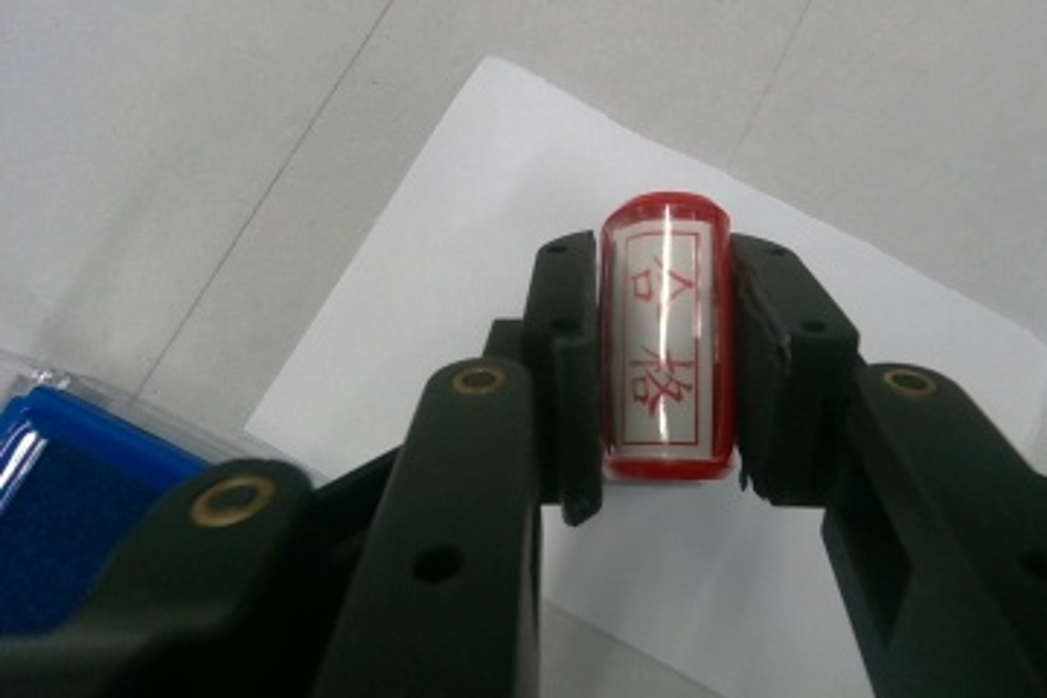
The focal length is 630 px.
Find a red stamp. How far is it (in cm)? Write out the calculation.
Location: (664, 341)
Edges: (667, 193), (667, 481)
Size in the image = 481 - 193 = 288 px
Actual size ~ 4.7 cm
Distance = focal length * actual size / size in the image = 630 * 4.7 / 288 = 10.3 cm
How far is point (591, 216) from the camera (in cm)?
14.4
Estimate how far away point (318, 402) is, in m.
0.134
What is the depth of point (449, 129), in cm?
14.7
